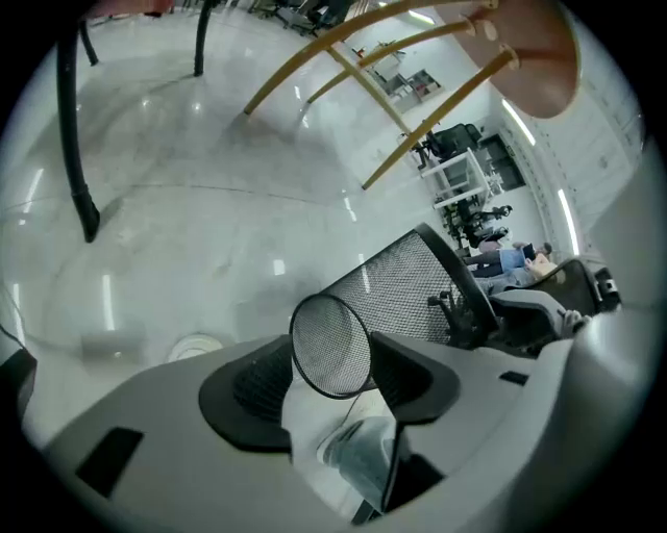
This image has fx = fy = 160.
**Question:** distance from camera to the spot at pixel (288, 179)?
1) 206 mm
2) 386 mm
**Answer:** 2)

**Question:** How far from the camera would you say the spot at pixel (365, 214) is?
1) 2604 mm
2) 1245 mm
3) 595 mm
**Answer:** 3)

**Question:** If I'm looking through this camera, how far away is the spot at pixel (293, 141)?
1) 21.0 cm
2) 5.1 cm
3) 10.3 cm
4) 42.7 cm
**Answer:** 4)

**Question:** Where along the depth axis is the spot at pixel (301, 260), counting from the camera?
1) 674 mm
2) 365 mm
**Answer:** 2)

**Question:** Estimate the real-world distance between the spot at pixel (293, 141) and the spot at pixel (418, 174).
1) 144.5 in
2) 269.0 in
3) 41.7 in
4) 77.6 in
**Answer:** 4)

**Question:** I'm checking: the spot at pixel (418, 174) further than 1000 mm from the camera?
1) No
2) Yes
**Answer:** 2)

